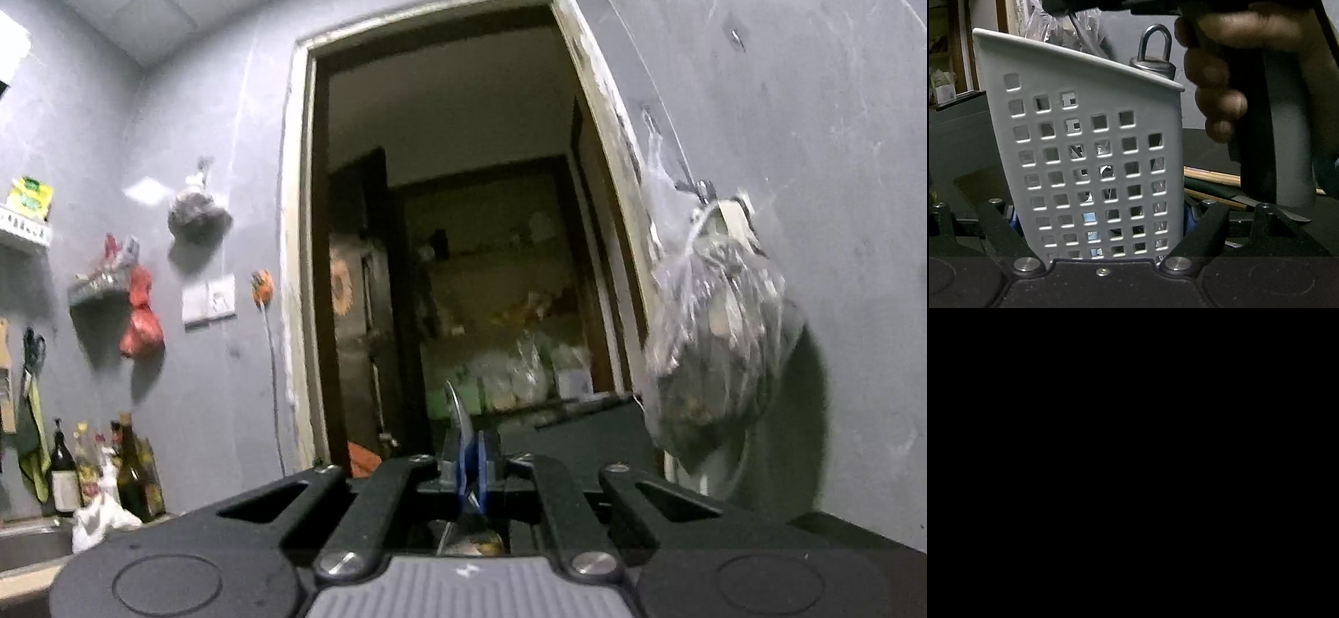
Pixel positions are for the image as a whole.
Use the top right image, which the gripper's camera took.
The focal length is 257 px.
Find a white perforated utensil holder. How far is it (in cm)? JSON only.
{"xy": [1087, 152], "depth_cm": 9.0}
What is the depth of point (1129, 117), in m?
0.087
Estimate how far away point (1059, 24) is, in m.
0.551
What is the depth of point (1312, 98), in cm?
9.9
